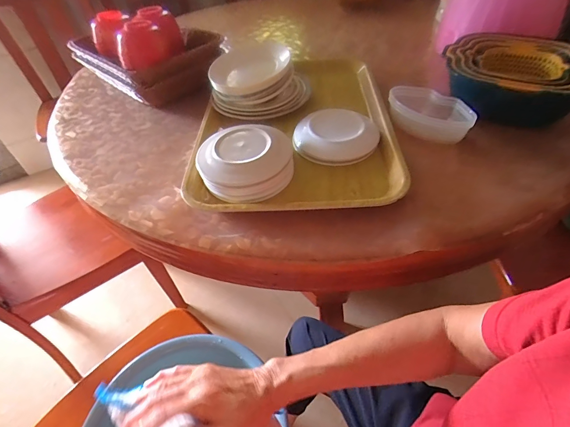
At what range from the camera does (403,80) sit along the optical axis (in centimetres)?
80.0

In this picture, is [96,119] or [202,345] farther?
[96,119]

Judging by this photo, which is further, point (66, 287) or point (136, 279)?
point (136, 279)

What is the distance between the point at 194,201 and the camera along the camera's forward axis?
49.2cm

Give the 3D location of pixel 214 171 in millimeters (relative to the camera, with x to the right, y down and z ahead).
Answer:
(-105, -63, 498)

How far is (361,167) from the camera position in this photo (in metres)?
0.541

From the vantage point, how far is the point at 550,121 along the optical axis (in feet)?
1.947

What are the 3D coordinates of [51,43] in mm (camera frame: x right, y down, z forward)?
(-1106, -803, 1576)

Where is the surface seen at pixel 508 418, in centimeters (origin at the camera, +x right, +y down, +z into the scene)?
(18.6, 17.0, 27.7)

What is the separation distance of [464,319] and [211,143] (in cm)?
42.3

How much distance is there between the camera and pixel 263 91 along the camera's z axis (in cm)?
63.3

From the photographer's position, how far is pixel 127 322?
1.214m

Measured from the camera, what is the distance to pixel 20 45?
4.916ft

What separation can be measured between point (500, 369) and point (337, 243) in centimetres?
21.9

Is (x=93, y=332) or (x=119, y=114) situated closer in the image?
(x=119, y=114)

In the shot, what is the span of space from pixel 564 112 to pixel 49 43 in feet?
6.515

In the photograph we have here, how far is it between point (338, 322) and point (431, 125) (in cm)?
81.5

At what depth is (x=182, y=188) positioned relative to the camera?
1.691 ft

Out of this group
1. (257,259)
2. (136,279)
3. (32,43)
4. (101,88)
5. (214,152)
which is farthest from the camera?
(32,43)

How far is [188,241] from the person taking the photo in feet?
1.562

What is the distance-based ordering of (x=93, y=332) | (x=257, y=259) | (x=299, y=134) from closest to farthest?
(x=257, y=259) < (x=299, y=134) < (x=93, y=332)

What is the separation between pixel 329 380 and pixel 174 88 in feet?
2.089

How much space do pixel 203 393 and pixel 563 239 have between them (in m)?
0.922
